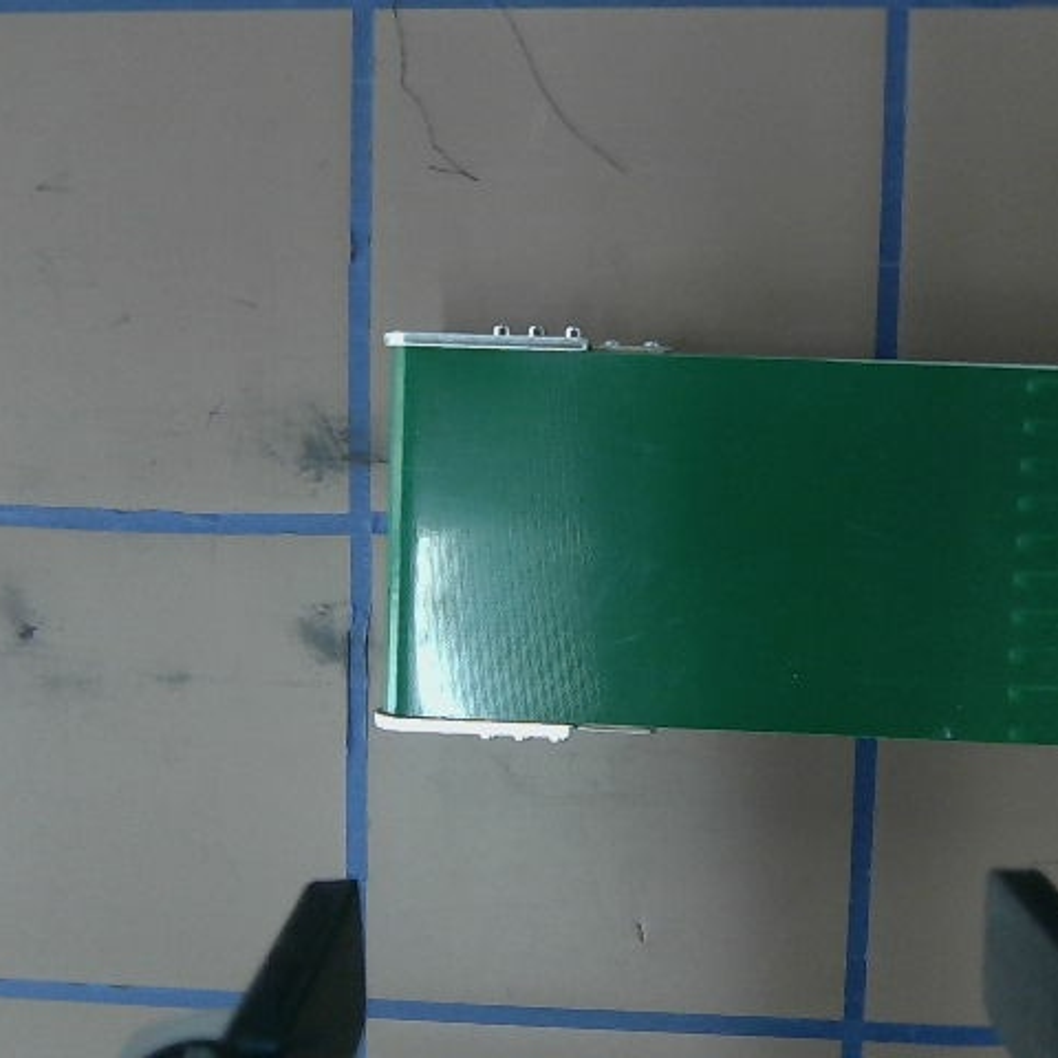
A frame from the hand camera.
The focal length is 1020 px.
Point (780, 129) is 0.0 in above the table.
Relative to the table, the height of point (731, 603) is 2.8 in.
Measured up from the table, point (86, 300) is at 0.0 in.
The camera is 18.7 in above the table.
